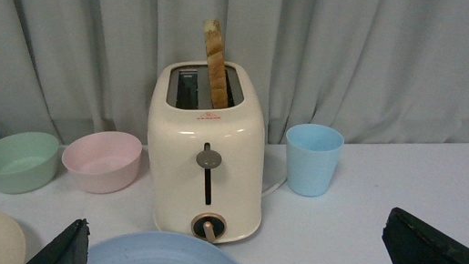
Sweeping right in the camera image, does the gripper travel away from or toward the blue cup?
toward
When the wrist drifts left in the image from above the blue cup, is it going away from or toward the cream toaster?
toward
